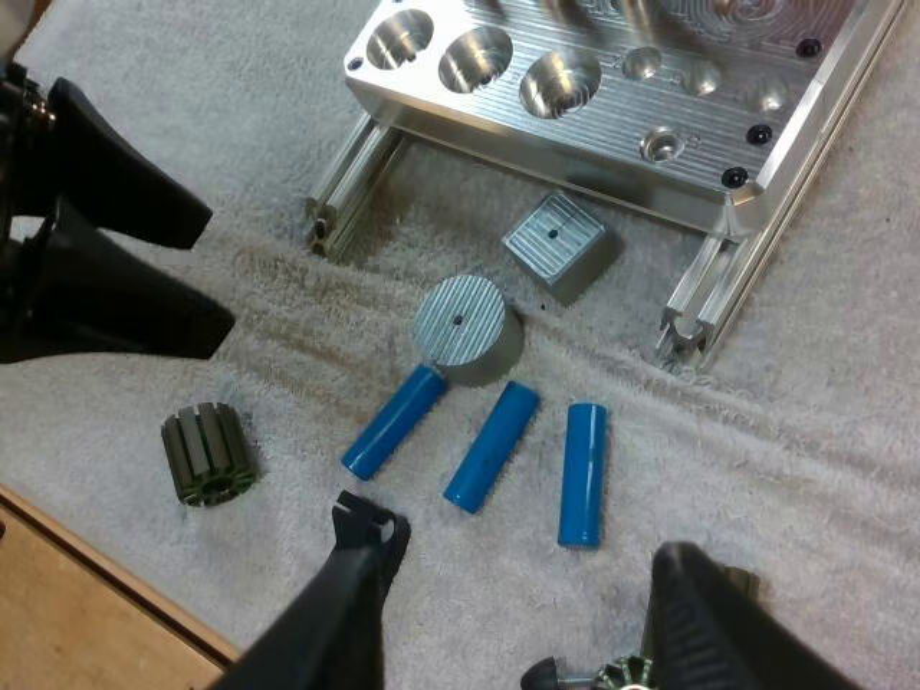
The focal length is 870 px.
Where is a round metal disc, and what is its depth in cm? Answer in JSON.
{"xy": [467, 331], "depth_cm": 42.4}
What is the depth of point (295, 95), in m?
0.573
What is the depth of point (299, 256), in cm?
51.9
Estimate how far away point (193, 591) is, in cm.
46.0
